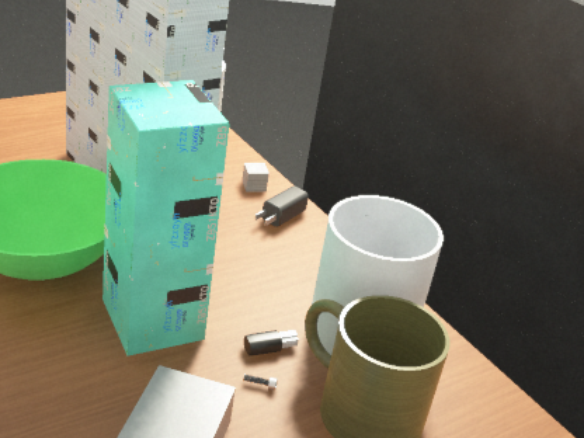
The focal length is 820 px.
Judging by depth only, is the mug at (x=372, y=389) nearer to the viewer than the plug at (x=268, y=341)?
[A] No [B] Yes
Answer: [B]
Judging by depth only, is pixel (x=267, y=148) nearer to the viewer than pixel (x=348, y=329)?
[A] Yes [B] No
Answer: [B]
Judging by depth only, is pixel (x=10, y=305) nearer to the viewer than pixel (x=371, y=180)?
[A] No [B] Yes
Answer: [B]
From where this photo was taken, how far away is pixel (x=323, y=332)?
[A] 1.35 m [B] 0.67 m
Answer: [B]
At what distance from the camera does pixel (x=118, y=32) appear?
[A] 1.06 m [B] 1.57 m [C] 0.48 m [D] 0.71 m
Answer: [D]
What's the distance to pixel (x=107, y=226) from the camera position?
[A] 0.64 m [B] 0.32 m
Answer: [A]
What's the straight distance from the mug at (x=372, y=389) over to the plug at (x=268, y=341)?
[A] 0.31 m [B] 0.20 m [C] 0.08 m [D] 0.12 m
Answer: [D]
